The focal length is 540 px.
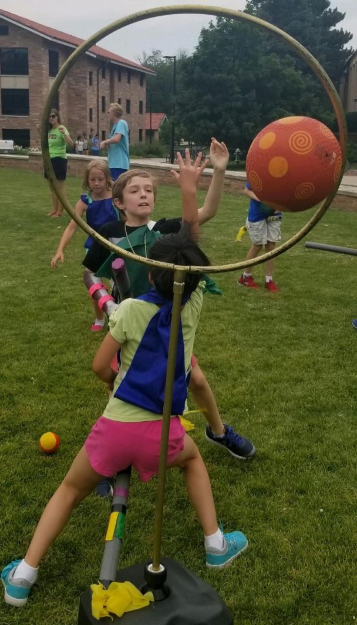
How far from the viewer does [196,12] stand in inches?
60.6

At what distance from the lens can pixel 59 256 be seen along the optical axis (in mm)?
4227

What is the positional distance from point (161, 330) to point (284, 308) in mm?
4486

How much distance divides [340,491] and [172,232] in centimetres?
169

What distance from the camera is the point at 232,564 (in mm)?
2488

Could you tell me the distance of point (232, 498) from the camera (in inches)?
115

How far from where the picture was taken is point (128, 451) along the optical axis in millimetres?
2137

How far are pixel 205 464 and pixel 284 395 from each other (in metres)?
1.15

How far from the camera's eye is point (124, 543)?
8.55 ft

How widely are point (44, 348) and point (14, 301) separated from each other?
1589 mm

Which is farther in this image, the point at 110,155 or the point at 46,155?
the point at 110,155

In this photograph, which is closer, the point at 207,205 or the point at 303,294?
the point at 207,205

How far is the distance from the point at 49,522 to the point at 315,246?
263cm

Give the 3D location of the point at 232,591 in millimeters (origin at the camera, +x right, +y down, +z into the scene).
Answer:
(234, 1204, 2348)

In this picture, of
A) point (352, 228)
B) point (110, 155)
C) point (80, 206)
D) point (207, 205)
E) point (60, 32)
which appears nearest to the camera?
point (207, 205)

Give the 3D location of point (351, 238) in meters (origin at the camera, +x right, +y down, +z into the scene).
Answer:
(3.31, -1.41, 10.40)

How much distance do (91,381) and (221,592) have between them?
2209mm

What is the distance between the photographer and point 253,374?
4520mm

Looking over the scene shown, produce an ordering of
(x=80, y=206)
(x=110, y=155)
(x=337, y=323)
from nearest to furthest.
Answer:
(x=80, y=206)
(x=337, y=323)
(x=110, y=155)

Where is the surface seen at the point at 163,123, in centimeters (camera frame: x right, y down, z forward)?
(-31, -383, 1104)

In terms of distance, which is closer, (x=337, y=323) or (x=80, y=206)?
(x=80, y=206)

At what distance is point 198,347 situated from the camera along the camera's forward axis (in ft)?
16.7

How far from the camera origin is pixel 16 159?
23.4m
